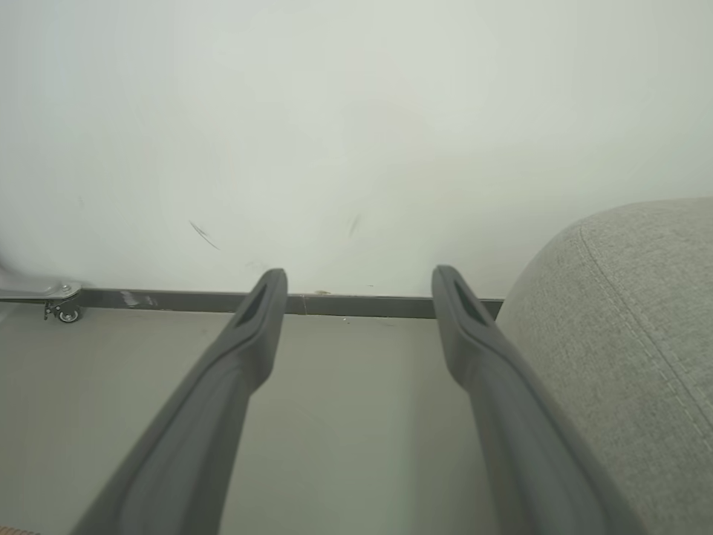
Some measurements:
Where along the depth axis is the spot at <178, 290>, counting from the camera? 71.8 cm.
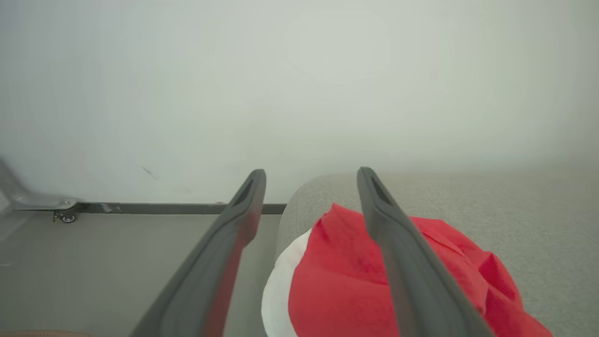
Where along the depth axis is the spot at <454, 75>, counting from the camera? 52.8 cm.
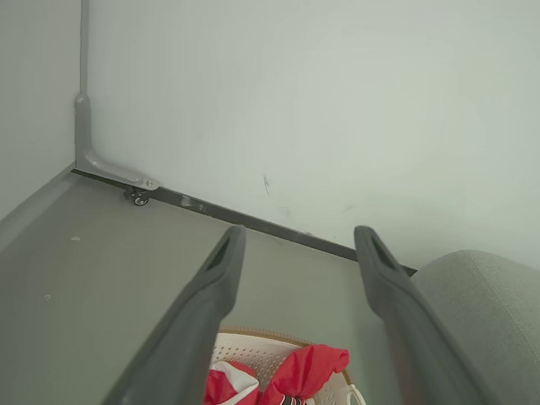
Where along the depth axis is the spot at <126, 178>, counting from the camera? 79.0 cm.
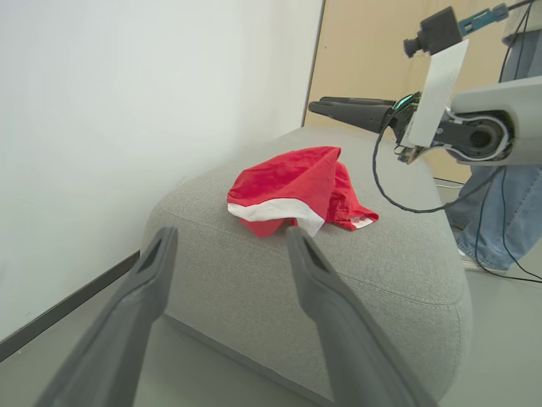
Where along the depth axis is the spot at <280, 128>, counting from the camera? 176.4 cm.
